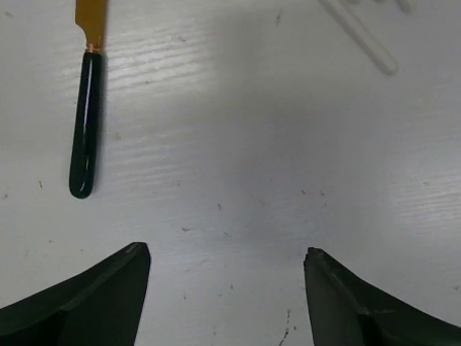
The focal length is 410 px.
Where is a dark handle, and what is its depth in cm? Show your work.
Location: (89, 110)
Opposite edges: (79, 198), (95, 52)
Apparent size = √((95 − 79)² + (198 − 52)²) = 147 px
Real size ≈ 8.1 cm
Distance = focal length × real size / apparent size = 410 × 8.1 / 147 = 22.6 cm
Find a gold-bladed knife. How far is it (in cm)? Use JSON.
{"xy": [83, 157], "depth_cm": 22.7}
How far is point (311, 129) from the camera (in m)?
0.233
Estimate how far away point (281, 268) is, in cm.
26.5
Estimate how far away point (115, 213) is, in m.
0.248
